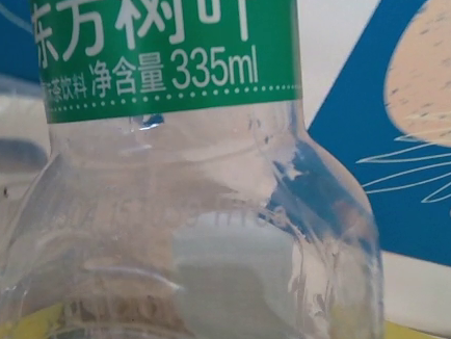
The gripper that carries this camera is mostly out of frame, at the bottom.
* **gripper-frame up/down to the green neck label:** up 65 millimeters
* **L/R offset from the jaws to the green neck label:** left 5 millimeters
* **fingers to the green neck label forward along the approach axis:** 6 millimeters
